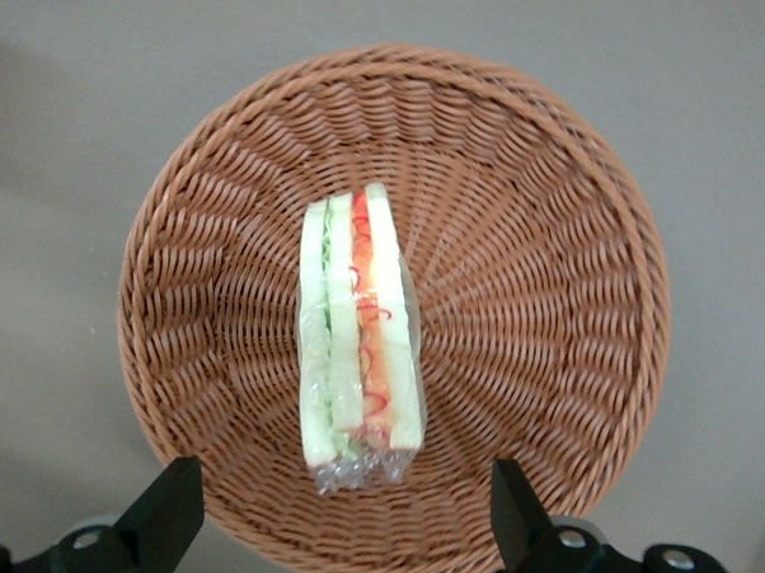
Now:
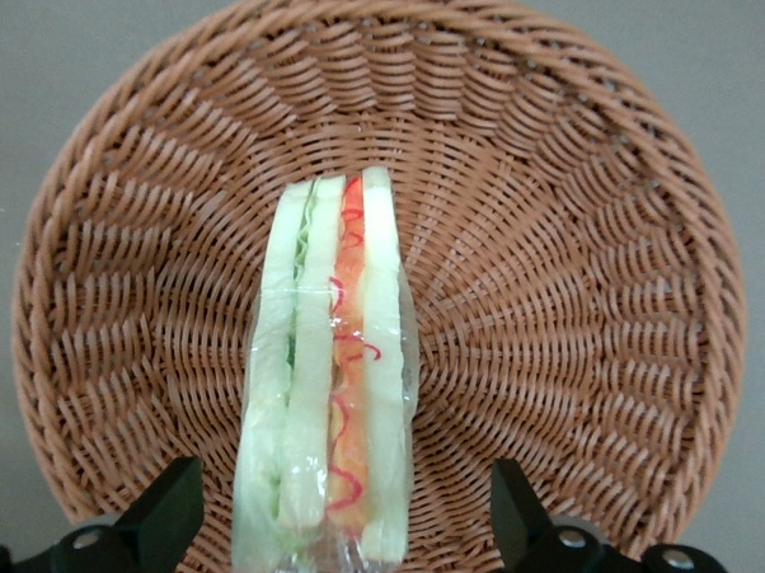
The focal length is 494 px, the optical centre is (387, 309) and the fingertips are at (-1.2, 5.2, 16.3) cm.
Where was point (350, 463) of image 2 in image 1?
[377, 388]
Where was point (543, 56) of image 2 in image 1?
[489, 89]
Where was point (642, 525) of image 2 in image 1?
[610, 436]
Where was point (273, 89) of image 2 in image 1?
[292, 134]
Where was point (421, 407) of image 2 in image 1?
[430, 364]
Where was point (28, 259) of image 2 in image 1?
[127, 278]
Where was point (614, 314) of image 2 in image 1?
[574, 276]
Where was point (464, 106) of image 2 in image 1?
[436, 129]
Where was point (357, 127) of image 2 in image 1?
[357, 154]
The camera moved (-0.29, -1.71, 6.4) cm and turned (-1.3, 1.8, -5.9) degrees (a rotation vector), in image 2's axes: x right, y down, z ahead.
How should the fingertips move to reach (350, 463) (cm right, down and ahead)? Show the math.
Match in image 1: (377, 388)
Lens distortion: small
Without the rotation = (377, 388) rotated by (1.3, -1.8, 5.9) degrees = (354, 374)
Disparity in y = 374 - 463 = -89 px
Pixels from centre = 374 - 309 = 65 px
Depth = (focal length · move down - pixels from centre · move ahead) / disparity = (494 · (-1.71) - 65 · 6.4) / (-89) = (-844.74 - 416) / (-89) = -1260.74 / (-89) = 14.2 cm
Right of the camera = (x - centre x) · depth / focal length = (350 - 387) · 14.2 / 494 = -1.1 cm
Down from the camera = (y - centre y) · depth / focal length = (463 - 309) · 14.2 / 494 = 4.4 cm
Offset = (right, down, depth) - fingertips = (-1.1, 4.4, 14.2) - (-1.2, 5.2, 16.3) = (0.1, -0.8, -2.1) cm
If I closed now, would that point be between the fingertips? maybe
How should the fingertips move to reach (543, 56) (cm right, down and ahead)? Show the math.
Match in image 1: (489, 89)
Lens distortion: small
Without the rotation = (489, 89) rotated by (1.3, -1.8, 5.9) degrees = (497, 88)
Disparity in x = 497 - 543 = -46 px
Pixels from centre = 497 - 387 = 110 px
Depth = (focal length · move right - pixels from centre · move ahead) / disparity = (494 · (-0.29) - 110 · 6.4) / (-46) = (-143.26 - 704) / (-46) = -847.26 / (-46) = 18.4 cm
Right of the camera = (x - centre x) · depth / focal length = (543 - 387) · 18.4 / 494 = 5.8 cm
Down from the camera = (y - centre y) · depth / focal length = (56 - 309) · 18.4 / 494 = -9.4 cm
Offset = (right, down, depth) - fingertips = (5.8, -9.4, 18.4) - (-1.2, 5.2, 16.3) = (7.0, -14.6, 2.1) cm
If I closed now, would that point be between the fingertips? no
